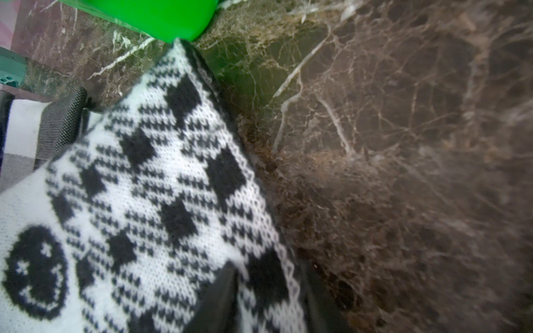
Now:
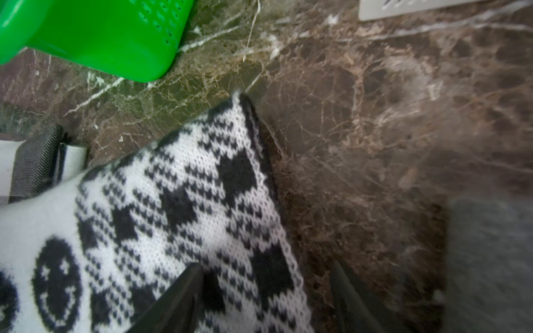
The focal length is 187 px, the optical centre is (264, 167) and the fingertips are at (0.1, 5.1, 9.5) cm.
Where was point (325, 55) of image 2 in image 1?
[428, 16]
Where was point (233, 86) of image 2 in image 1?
[285, 54]
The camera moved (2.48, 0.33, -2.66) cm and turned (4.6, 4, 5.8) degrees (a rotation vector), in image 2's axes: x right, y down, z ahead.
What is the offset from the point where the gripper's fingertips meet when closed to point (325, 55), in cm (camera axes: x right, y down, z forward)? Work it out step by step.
Match in image 1: (428, 16)
Lens distortion: small
With the camera's turn undone = (428, 16) rotated by (-4.6, -4, -5.8) degrees = (384, 33)
Shift in x = 384 - 325 = 59 px
Pixels from centre = 384 - 264 = 120 px
Depth = (focal length * move right - pixels from centre * move ahead) / shift = (187 * 2.48 - 120 * (-2.66)) / 59 = (463.76 - (-319.2)) / 59 = 782.96 / 59 = 13.3 cm
Right of the camera: about 4.4 cm
Down from the camera: about -7.4 cm
From the fingertips = (right, down, depth) - fingertips = (4.4, -7.4, 13.3) - (0.1, 5.1, 9.5) = (4.3, -12.5, 3.8) cm
Between the fingers? no
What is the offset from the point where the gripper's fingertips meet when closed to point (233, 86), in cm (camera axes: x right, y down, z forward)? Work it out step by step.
Match in image 1: (285, 54)
Lens distortion: small
With the camera's turn undone = (285, 54) rotated by (-4.6, -4, -5.8) degrees = (261, 73)
Shift in x = 261 - 233 = 28 px
Pixels from centre = 261 - 264 = -3 px
Depth = (focal length * move right - pixels from centre * move ahead) / shift = (187 * 2.48 - (-3) * (-2.66)) / 28 = (463.76 - 7.98) / 28 = 455.78 / 28 = 16.3 cm
Right of the camera: about -2.7 cm
Down from the camera: about -6.6 cm
From the fingertips = (right, down, depth) - fingertips = (-2.7, -6.6, 16.3) - (0.1, 5.1, 9.5) = (-2.8, -11.7, 6.8) cm
Between the fingers? no
